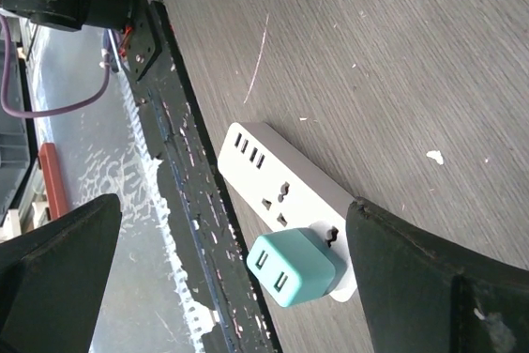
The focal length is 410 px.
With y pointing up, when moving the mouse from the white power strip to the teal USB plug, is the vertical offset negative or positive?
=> Negative.
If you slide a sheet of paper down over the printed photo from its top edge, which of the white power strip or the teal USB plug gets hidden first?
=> The white power strip.
